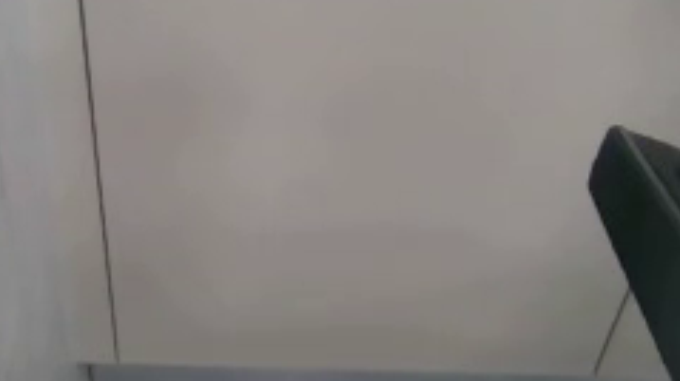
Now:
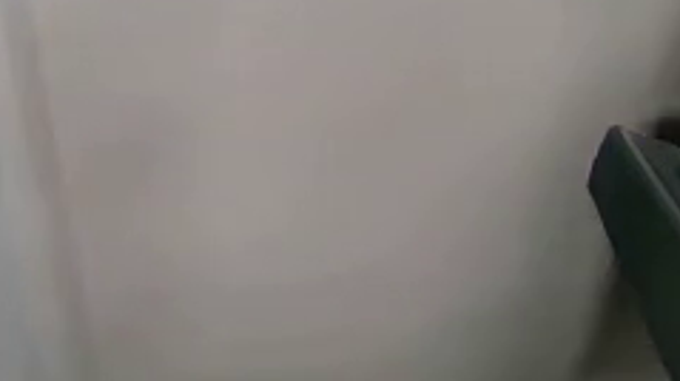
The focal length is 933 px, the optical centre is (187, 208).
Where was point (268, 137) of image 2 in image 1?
[319, 67]
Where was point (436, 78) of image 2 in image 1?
[502, 15]
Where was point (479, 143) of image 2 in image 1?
[540, 89]
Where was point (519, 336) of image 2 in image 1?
[560, 297]
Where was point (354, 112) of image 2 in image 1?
[411, 46]
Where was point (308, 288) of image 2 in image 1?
[346, 230]
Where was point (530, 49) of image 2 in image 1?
out of view
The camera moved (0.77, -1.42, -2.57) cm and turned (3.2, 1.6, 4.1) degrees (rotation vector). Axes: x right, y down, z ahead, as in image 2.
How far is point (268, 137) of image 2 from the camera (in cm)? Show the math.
In image 1: (319, 67)
Lens distortion: small
With the camera's turn undone = (319, 67) rotated by (-3.2, -1.6, -4.1) degrees = (283, 112)
Disparity in y = 112 - 137 = -25 px
Pixels from centre = 112 - 208 = -96 px
Depth = (focal length × move down - pixels from centre × move ahead) / disparity = (933 × (-1.42) - (-96) × (-2.57)) / (-25) = (-1324.86 - 246.72) / (-25) = -1571.58 / (-25) = 62.9 cm
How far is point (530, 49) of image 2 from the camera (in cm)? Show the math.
In image 1: out of view, so can't triangulate
Estimated depth ≈ 59.1 cm
